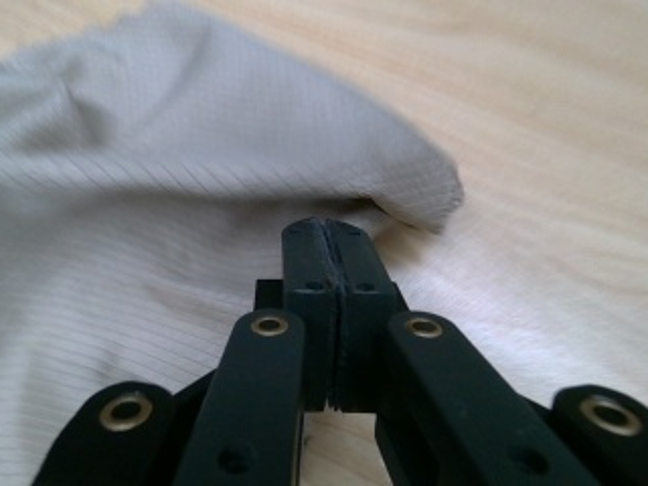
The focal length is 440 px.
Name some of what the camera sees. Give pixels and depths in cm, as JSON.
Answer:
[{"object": "cloth", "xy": [108, 203], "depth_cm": 11.8}]

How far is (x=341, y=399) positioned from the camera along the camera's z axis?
82mm

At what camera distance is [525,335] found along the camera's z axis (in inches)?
4.99

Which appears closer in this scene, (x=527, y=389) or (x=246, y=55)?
(x=527, y=389)

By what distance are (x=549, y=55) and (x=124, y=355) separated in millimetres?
174

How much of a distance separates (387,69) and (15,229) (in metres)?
0.13

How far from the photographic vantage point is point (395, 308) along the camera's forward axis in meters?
0.08

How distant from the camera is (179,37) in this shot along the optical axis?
0.16 meters

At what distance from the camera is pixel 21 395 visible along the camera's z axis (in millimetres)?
114

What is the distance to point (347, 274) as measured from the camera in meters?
0.09

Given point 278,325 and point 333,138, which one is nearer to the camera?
point 278,325

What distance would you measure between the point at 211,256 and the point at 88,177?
0.04m

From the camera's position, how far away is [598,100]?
0.16 metres

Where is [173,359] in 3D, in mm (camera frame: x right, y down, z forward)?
(-36, 28, 103)

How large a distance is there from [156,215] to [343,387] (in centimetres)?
7.0

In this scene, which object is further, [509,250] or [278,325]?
[509,250]

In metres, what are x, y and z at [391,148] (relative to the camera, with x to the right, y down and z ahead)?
(0.018, -0.025, 0.118)

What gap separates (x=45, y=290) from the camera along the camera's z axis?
112 mm
